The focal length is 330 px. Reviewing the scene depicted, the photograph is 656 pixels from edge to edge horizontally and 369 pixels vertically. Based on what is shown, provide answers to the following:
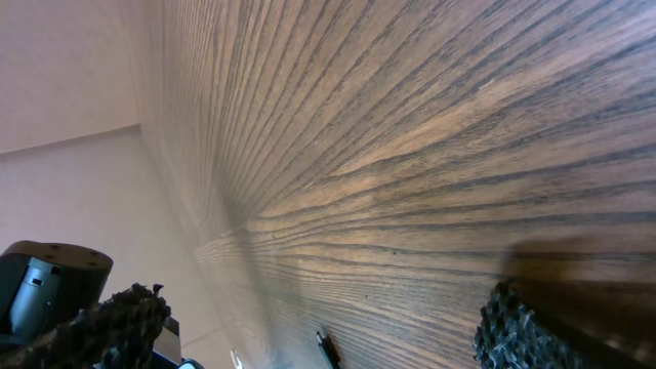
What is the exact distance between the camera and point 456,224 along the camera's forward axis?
0.350 ft

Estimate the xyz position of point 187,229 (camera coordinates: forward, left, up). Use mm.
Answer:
(811, 338, -113)

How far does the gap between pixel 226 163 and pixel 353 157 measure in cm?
19.7

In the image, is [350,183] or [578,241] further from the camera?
[350,183]

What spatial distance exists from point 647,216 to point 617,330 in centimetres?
3.1

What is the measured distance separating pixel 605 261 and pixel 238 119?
0.711 feet

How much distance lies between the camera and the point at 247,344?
65.1 centimetres

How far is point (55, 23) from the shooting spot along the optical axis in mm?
476

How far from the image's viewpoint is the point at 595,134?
0.07 m

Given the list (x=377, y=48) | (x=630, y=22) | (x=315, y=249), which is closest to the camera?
(x=630, y=22)

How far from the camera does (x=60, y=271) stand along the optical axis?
0.23 meters

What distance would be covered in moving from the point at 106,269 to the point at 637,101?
312 millimetres

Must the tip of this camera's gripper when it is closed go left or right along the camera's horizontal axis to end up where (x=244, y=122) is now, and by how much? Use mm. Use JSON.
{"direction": "left", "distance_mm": 56}

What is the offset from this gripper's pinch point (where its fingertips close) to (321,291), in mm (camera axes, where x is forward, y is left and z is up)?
(130, 2, -38)

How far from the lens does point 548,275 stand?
0.285 feet

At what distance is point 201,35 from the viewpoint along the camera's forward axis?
0.787ft

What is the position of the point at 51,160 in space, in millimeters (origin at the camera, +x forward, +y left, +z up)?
(868, 721, 60)

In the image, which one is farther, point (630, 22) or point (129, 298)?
point (129, 298)

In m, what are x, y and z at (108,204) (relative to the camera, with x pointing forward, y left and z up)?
(0.900, 0.592, -0.059)

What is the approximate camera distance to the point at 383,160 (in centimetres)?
12.5

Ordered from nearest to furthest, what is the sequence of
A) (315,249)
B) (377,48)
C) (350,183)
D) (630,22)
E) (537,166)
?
(630,22) → (537,166) → (377,48) → (350,183) → (315,249)

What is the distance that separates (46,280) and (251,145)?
16.9cm

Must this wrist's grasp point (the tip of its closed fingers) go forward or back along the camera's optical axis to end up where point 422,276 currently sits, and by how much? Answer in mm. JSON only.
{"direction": "forward", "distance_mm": 35}

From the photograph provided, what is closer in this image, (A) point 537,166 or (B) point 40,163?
(A) point 537,166

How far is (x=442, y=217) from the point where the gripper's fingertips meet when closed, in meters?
0.05

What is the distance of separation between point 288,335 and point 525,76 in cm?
33.8

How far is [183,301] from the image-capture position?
36.37 inches
